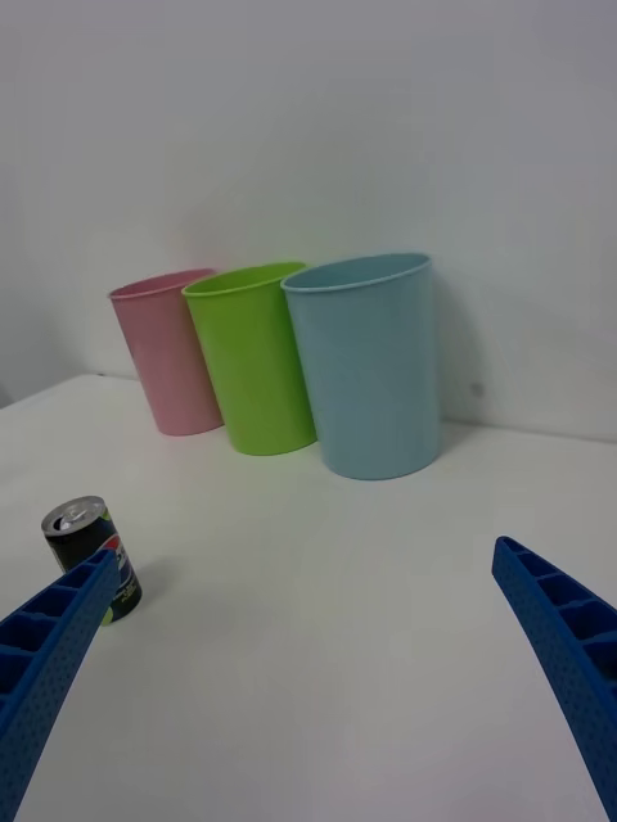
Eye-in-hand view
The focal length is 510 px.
Query: 0.2 m of clearance, enough for the light blue bin?
Result: yes
Query: I need to know which of the light blue bin and the can is farther from the camera. Tell me briefly.
Result: The light blue bin, by depth.
Query: Let me know the length of the light blue bin. Tell me briefly.
Result: Maybe 0.264 m.
